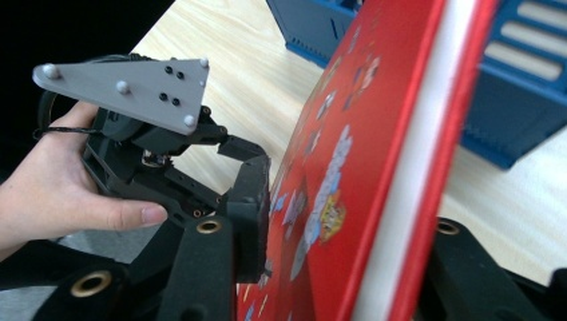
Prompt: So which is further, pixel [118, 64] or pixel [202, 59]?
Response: pixel [202, 59]

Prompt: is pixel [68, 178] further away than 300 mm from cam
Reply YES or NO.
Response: NO

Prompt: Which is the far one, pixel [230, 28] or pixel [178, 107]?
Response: pixel [230, 28]

